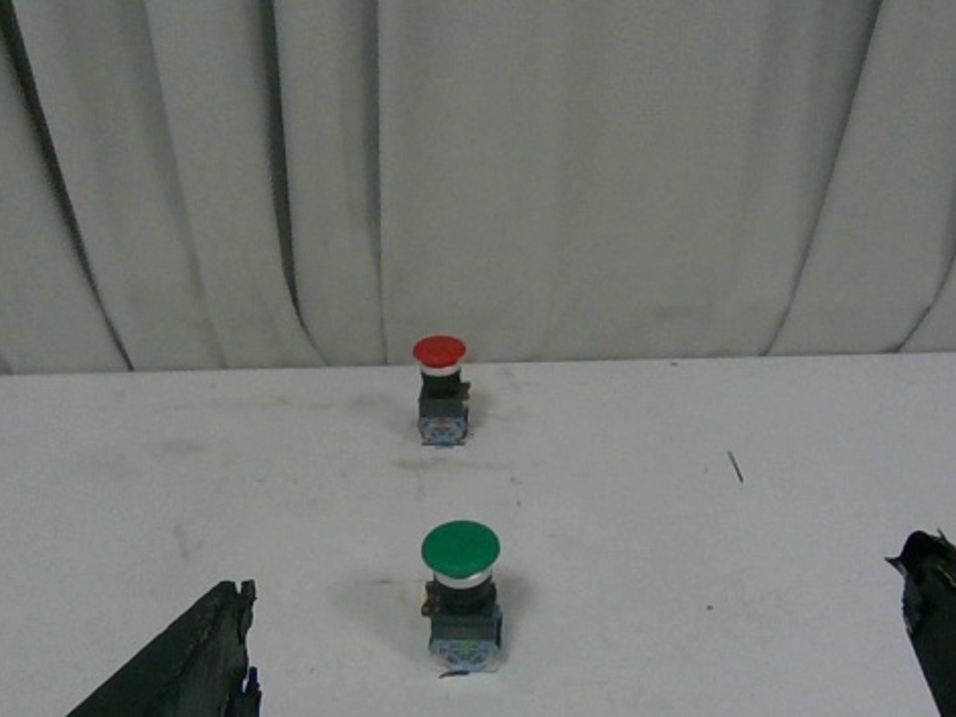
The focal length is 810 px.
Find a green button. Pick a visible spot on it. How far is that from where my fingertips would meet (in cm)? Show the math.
Where the fingertips would meet: pixel (542, 586), depth ≈ 10.0 cm
Green button: pixel (462, 547), depth ≈ 38.6 cm
Forward = object depth − fingertip depth = 38.6 − 10.0 = 28.6 cm
Right of the fingertips ≈ -1.6 cm
Down from the fingertips ≈ 4.6 cm
Distance = √(forward² + right² + down²) = √(28.6² + (-1.6)² + 4.6²) = 29.0 cm
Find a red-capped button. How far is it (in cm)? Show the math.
Pixel: (434, 353)
Opposite edges: (414, 352), (464, 352)
Apparent size = 464 − 414 = 50 px
True size ≈ 3.6 cm
Depth = focal length × true size ÷ apparent size = 810 × 3.6 ÷ 50 = 58.3 cm
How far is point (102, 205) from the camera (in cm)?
60.6
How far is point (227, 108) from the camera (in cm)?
56.0
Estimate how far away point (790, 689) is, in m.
0.401
